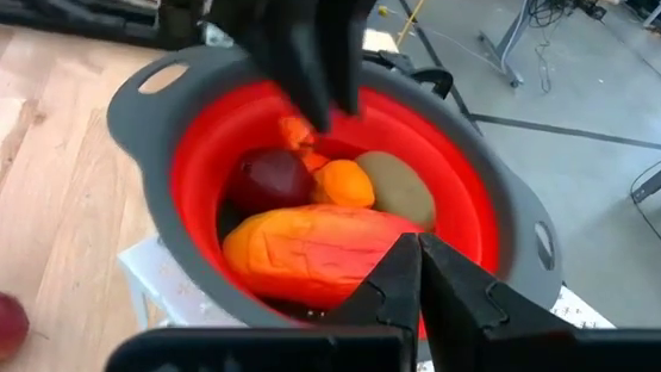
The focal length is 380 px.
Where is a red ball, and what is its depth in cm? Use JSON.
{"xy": [12, 322], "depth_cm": 25.5}
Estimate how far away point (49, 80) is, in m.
0.427
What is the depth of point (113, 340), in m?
0.296
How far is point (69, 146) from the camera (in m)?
0.386
